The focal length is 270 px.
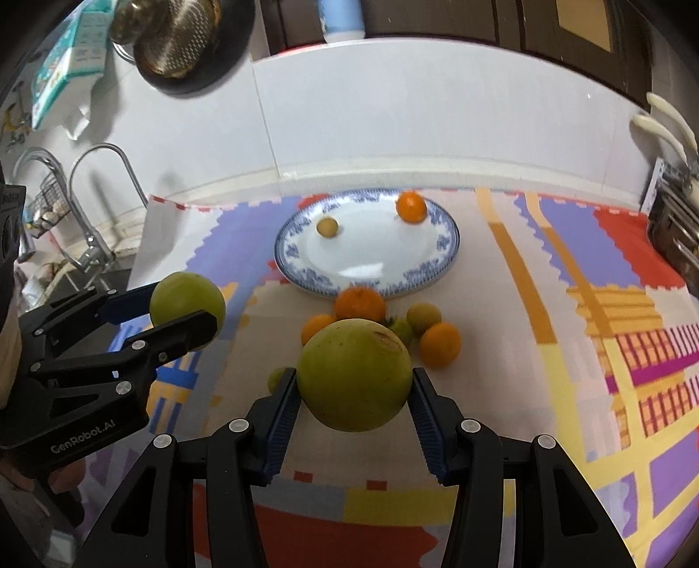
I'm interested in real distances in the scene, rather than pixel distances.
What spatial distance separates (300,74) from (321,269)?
0.284 metres

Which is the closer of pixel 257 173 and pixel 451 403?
pixel 451 403

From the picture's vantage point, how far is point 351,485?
0.141 m

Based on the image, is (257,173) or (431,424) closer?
(431,424)

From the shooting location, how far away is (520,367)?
18.2cm

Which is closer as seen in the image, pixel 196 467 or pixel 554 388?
pixel 196 467

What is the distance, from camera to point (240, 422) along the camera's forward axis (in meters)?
0.075

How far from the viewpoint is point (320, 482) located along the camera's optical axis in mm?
145

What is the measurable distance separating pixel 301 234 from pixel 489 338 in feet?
0.823

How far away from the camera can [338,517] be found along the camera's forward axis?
12.5 cm

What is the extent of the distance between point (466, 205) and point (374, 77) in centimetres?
22.6

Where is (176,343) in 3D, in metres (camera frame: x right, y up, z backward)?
(-0.083, -0.027, -0.108)

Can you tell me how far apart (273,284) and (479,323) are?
0.707 feet

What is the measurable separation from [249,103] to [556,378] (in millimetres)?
506

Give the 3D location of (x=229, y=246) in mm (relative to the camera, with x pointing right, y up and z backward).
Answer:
(-176, 57, -367)

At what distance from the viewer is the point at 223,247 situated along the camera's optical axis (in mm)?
367

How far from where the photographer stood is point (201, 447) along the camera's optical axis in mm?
66

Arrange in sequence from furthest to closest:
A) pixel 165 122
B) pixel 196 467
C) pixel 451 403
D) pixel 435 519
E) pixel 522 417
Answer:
1. pixel 165 122
2. pixel 522 417
3. pixel 435 519
4. pixel 451 403
5. pixel 196 467

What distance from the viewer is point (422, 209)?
1.044ft

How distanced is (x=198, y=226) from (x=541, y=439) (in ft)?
1.721

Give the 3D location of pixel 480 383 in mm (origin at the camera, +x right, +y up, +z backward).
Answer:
(101, -75, -180)

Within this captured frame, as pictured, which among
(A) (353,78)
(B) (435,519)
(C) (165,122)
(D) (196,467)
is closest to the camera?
(D) (196,467)

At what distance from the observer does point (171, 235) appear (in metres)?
0.407
